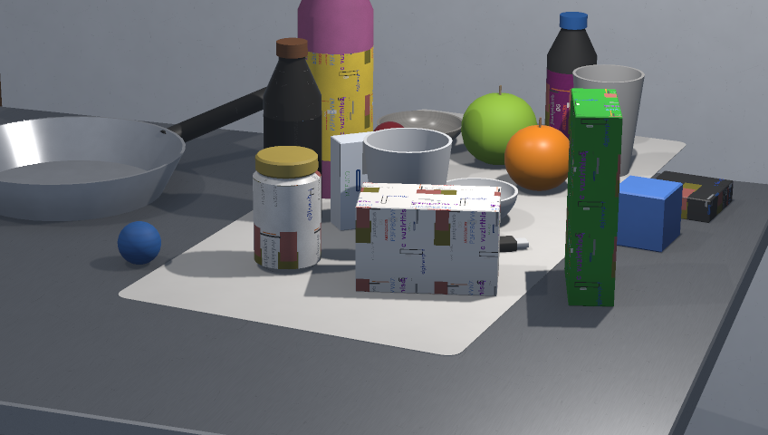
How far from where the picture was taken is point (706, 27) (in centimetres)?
240.6

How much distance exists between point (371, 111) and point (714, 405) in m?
0.78

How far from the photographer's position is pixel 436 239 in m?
1.74

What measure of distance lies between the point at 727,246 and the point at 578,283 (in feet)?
0.74

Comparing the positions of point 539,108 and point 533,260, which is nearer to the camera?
point 533,260

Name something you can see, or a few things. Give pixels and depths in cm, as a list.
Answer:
- ball (139, 243): 180.3 cm

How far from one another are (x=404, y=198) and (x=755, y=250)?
1.170ft

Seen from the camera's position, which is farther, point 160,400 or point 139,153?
point 139,153

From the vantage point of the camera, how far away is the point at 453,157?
214.9cm

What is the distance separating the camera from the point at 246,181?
6.773 feet

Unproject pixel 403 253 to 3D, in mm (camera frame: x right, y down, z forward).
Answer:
(17, 31, 1747)

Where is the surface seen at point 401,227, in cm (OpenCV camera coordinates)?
(1.5, 0.9, 173.9)

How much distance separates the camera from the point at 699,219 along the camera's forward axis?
195.1 centimetres

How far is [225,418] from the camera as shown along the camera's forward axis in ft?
4.95

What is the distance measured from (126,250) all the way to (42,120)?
1.193 feet

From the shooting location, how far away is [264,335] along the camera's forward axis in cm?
166.5

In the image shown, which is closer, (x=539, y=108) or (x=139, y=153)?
(x=139, y=153)

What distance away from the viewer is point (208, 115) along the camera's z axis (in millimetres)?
2110
